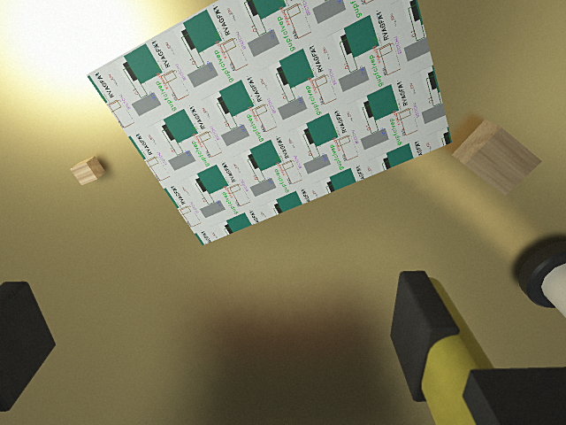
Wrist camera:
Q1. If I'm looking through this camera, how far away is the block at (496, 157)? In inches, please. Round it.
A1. Depth: 13 inches.

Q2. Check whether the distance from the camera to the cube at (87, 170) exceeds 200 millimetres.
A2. yes

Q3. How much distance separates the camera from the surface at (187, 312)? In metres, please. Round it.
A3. That's 0.47 metres.

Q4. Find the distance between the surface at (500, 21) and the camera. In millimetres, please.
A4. It's about 313 millimetres away.

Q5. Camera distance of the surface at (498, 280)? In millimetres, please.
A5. The surface at (498, 280) sits about 450 millimetres away.

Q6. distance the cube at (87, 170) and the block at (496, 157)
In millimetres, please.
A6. It comes to 401 millimetres.

